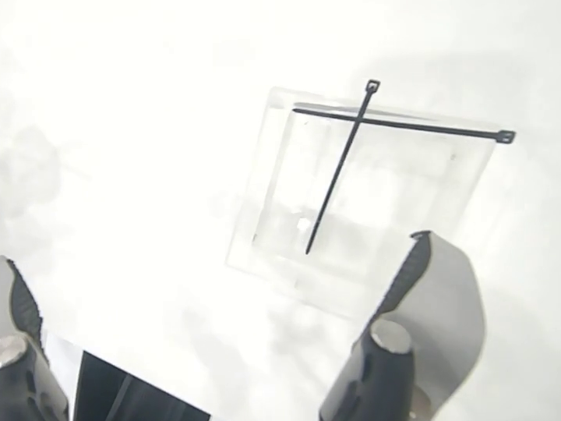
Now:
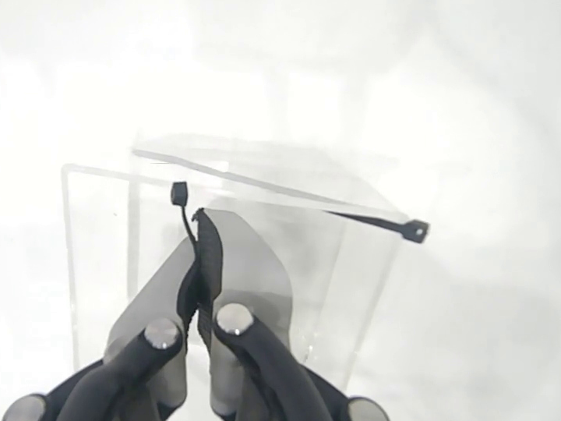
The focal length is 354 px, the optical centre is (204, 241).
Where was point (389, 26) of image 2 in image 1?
[498, 35]
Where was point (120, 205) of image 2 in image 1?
[276, 148]
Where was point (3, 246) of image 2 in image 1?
[178, 173]
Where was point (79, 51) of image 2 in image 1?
[275, 42]
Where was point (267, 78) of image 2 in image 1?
[404, 65]
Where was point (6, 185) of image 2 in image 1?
[196, 128]
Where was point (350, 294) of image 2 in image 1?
[443, 233]
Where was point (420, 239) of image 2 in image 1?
[509, 142]
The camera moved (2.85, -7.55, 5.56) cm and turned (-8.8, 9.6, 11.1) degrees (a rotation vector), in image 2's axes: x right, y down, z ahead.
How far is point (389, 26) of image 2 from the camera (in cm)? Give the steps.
Match in image 1: (498, 35)
Lens distortion: small
Without the rotation = (498, 35) rotated by (8.8, -9.6, -11.1) degrees = (388, -66)
Parallax in y = -66 - 26 = -92 px
Pixels from centre = -66 - 241 = -307 px
Depth = (focal length × move down - pixels from centre × move ahead) / parallax = (354 × (-7.55) - (-307) × 5.56) / (-92) = (-2672.7 - (-1706.92)) / (-92) = -965.78 / (-92) = 10.5 cm
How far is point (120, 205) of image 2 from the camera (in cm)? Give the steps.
Match in image 1: (276, 148)
Lens distortion: small
Without the rotation = (276, 148) rotated by (8.8, -9.6, -11.1) degrees = (193, 82)
Parallax in y = 82 - 205 = -123 px
Pixels from centre = 82 - 241 = -159 px
Depth = (focal length × move down - pixels from centre × move ahead) / parallax = (354 × (-7.55) - (-159) × 5.56) / (-123) = (-2672.7 - (-884.04)) / (-123) = -1788.66 / (-123) = 14.5 cm
